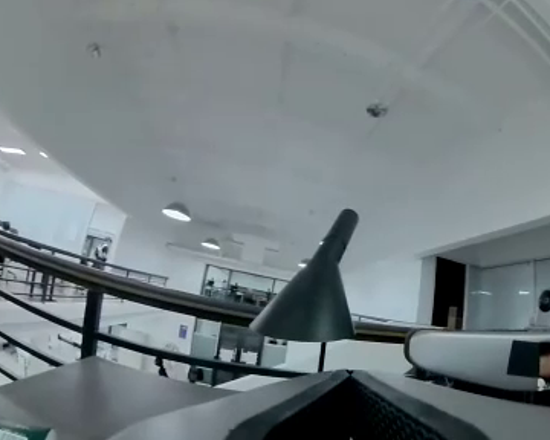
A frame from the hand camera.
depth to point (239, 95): 3369 mm
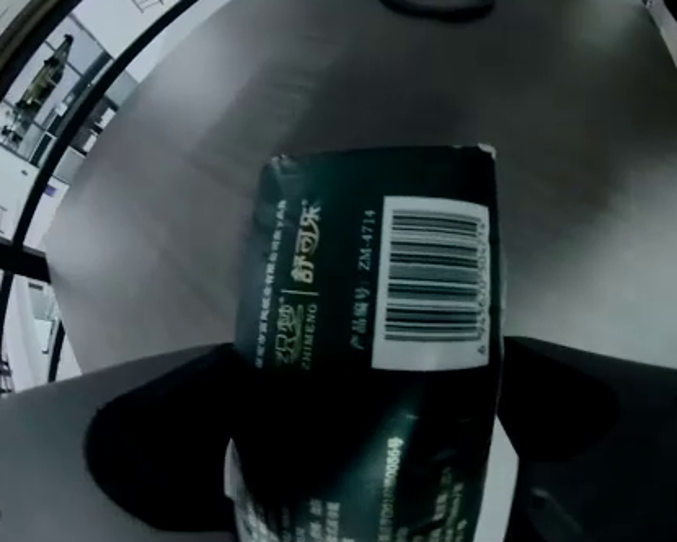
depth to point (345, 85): 180 mm
